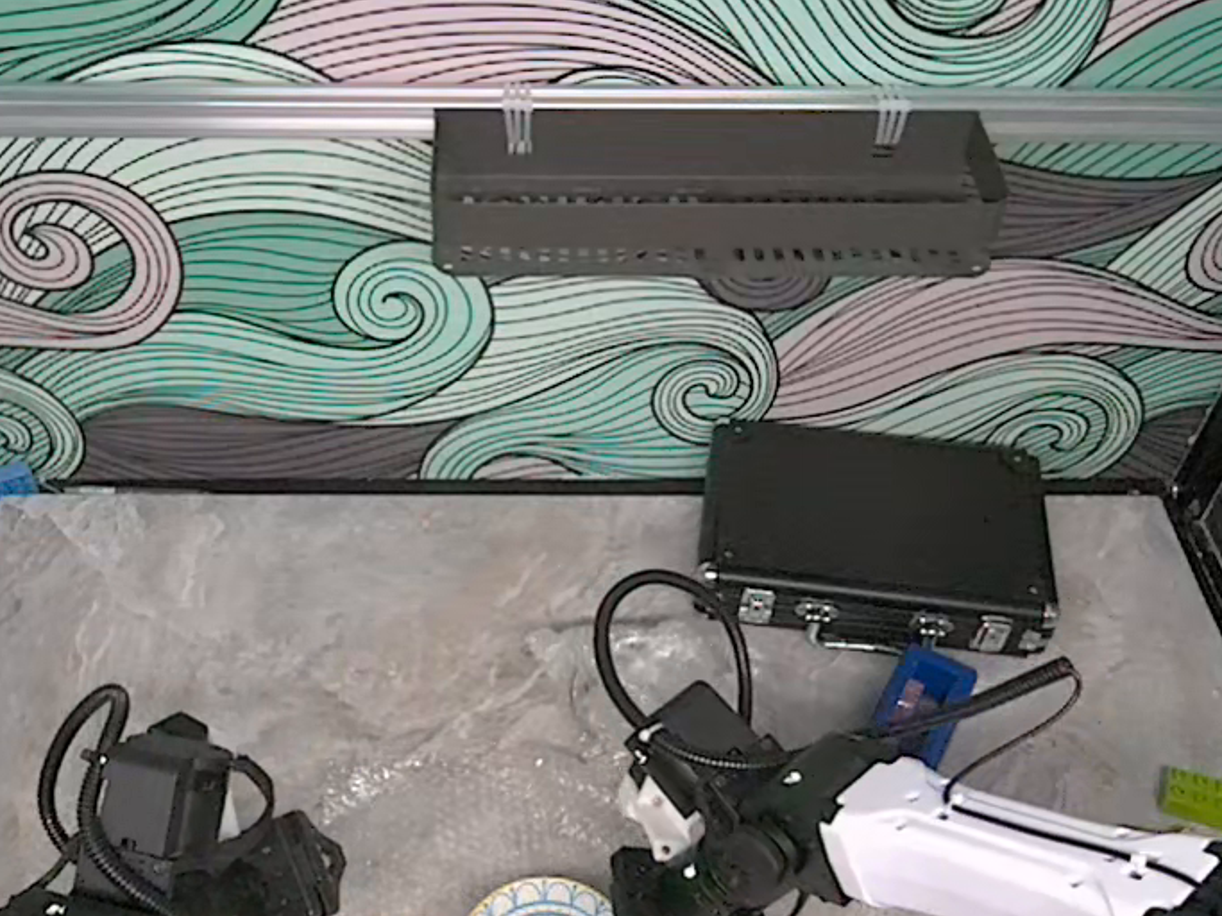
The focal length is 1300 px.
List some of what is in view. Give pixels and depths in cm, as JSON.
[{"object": "black hard case", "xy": [863, 528], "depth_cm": 115.8}]
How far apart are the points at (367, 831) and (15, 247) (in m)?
0.569
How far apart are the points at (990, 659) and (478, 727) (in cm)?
43.7
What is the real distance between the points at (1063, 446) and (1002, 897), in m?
0.809
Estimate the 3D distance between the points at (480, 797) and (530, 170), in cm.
47.6
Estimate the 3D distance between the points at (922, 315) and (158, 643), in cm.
72.8
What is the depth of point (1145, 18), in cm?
94.3
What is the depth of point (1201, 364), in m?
1.178
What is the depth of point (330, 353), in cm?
117.7
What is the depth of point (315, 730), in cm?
106.7
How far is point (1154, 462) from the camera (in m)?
1.269
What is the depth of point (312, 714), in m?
1.088
